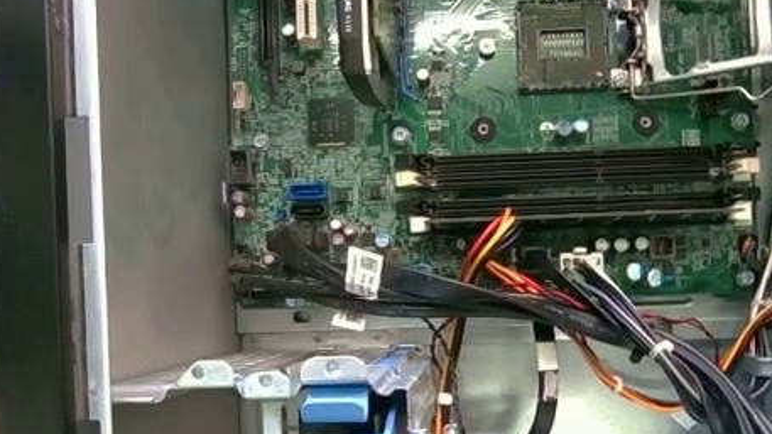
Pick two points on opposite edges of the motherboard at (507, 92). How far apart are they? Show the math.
True span ≈ 23.7 cm
Edges: (230, 92), (745, 92)
Span in pixels = 745 - 230 = 515 px
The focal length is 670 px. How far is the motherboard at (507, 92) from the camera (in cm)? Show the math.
Distance from the camera = focal length × true span / span in pixels = 670 × 23.7 / 515 = 30.8 cm
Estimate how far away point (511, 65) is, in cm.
31.2
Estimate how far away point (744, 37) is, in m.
0.299
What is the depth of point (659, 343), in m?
0.244
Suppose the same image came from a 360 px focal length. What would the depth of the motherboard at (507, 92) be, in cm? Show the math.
Distance from the camera = focal length × true span / span in pixels = 360 × 23.7 / 515 = 16.6 cm
